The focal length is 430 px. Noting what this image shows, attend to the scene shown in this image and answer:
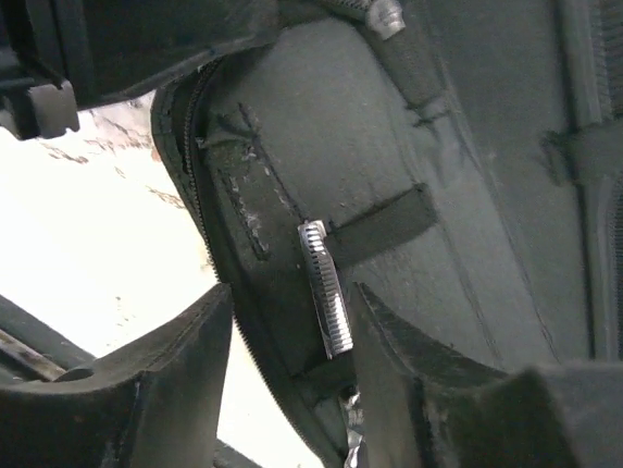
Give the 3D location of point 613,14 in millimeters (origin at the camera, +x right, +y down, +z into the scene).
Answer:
(86, -62, 121)

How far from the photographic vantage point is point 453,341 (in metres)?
0.175

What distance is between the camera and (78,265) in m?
0.175

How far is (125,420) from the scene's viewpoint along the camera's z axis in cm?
6.0

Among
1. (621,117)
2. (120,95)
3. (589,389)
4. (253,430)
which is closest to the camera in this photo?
(589,389)

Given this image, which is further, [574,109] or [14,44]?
[574,109]

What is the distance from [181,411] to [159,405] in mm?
13

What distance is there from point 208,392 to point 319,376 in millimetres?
76

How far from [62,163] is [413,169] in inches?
5.38

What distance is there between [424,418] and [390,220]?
115mm

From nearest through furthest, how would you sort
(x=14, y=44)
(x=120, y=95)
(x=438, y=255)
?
(x=14, y=44)
(x=120, y=95)
(x=438, y=255)

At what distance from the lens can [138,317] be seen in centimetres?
17.9

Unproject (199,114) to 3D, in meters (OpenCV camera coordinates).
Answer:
(-0.041, -0.044, 0.156)

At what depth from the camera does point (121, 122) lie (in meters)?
0.162

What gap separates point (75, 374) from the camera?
2.91 inches

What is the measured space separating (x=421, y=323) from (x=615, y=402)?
0.479 ft

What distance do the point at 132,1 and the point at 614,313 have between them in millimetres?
180

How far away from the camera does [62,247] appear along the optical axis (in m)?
0.173

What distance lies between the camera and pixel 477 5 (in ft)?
0.465

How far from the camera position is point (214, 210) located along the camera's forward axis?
164 mm

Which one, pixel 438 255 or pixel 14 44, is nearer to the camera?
pixel 14 44

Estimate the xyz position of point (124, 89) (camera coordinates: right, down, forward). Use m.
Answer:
(-0.043, -0.033, 0.097)
